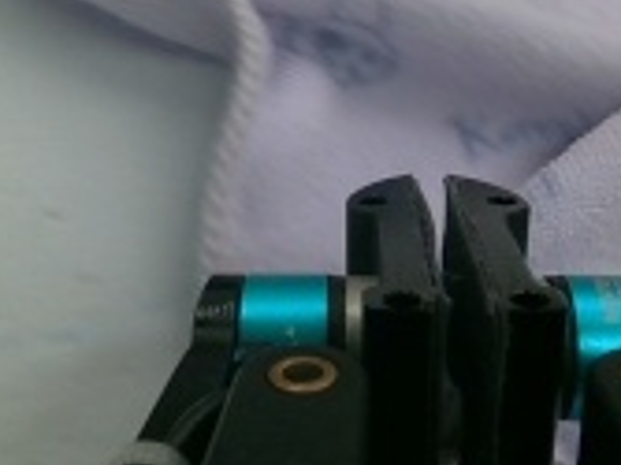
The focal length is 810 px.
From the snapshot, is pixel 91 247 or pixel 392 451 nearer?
pixel 392 451

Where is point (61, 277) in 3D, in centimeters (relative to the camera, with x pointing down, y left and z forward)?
(0.6, 3.5, 11.5)

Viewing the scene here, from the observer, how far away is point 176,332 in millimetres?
115

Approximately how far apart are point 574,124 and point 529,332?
8.6 cm

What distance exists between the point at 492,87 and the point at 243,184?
5.7cm

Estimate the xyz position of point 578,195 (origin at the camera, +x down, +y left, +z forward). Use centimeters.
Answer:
(-0.6, -4.3, 12.8)

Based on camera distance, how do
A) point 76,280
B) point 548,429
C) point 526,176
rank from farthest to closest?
1. point 526,176
2. point 76,280
3. point 548,429

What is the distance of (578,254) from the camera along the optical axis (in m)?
0.123

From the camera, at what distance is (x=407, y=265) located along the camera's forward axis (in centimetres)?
8.4

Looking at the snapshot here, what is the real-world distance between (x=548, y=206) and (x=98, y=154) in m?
0.071

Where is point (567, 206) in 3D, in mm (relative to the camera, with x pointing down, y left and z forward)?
(-4, -41, 127)

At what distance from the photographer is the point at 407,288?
0.080m

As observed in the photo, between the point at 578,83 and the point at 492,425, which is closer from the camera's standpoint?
the point at 492,425

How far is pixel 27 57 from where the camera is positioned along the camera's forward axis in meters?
0.133

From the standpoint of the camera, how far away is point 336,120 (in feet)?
0.435

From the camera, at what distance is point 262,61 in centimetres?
12.4

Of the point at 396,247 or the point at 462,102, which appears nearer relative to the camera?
the point at 396,247

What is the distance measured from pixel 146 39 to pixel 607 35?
92mm

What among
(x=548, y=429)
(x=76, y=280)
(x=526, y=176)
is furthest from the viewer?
(x=526, y=176)

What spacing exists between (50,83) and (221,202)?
0.131 ft

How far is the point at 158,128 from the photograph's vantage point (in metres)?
0.131

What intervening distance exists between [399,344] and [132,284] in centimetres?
5.2

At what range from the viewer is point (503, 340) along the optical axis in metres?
0.076
